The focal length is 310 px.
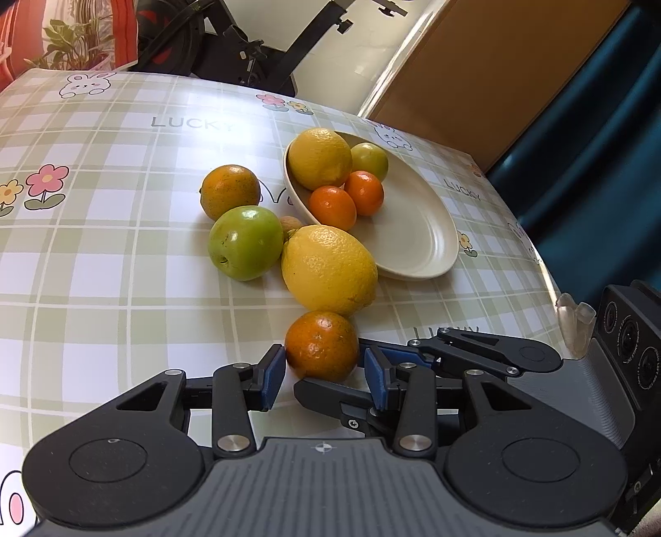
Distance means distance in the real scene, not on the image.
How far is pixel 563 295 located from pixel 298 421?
1.494 feet

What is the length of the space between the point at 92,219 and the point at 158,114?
153mm

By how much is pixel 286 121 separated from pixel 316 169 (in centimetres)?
14.7

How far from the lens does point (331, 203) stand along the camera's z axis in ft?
0.745

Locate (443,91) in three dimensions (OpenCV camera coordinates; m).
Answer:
(0.253, -0.397, 0.529)

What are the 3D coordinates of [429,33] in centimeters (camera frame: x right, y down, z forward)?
(20.9, -48.7, 44.1)

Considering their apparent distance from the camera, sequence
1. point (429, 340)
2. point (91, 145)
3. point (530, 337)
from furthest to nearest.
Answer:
point (530, 337), point (91, 145), point (429, 340)

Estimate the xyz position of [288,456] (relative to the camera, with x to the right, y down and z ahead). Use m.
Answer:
(-0.007, 0.037, 0.057)

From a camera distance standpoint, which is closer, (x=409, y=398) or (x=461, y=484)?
(x=461, y=484)

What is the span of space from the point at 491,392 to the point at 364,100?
1.285m

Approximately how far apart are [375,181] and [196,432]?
23.1cm

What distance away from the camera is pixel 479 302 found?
29.9 centimetres

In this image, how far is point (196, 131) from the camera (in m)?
0.258

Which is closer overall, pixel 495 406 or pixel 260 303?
pixel 495 406

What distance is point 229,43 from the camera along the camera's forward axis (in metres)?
0.610

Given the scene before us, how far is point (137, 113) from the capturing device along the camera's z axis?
237mm

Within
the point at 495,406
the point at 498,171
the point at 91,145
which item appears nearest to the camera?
the point at 495,406

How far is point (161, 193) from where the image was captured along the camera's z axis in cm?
20.2

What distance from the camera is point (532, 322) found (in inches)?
13.04

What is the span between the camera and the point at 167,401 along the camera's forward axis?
0.072m

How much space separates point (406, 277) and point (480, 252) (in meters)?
0.190

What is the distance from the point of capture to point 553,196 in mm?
514

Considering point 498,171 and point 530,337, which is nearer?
point 530,337
